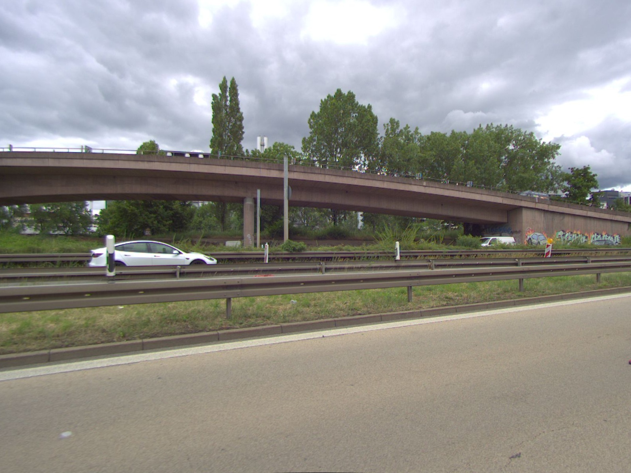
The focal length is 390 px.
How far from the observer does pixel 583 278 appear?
11890 mm

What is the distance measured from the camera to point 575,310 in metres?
8.05

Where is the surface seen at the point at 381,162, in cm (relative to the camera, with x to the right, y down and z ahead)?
(1007, -1090, 5957)

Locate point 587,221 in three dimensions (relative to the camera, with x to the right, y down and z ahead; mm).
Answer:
(34877, -1801, 49223)

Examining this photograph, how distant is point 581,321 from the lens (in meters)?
7.06

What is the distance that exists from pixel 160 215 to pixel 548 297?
46535mm

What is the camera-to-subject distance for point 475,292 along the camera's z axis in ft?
31.3

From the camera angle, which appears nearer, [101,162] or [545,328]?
[545,328]

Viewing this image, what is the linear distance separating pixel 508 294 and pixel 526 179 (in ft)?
200

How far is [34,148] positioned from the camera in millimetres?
33548

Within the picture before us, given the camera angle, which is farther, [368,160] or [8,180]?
[368,160]

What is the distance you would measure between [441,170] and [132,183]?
152ft

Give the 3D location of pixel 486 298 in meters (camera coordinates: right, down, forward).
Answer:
(3.87, 1.36, 8.73)

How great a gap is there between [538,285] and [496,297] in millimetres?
2680

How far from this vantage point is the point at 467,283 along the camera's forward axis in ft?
35.0

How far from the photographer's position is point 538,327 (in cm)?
654

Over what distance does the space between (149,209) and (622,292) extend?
49067 millimetres

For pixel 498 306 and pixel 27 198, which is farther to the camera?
pixel 27 198

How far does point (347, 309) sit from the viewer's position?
7.21m

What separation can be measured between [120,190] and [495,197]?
1509 inches

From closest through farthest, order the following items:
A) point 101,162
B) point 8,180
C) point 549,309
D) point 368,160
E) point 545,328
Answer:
1. point 545,328
2. point 549,309
3. point 101,162
4. point 8,180
5. point 368,160

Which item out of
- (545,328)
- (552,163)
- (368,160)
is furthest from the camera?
(552,163)

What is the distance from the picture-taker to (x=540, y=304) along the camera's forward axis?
873 cm
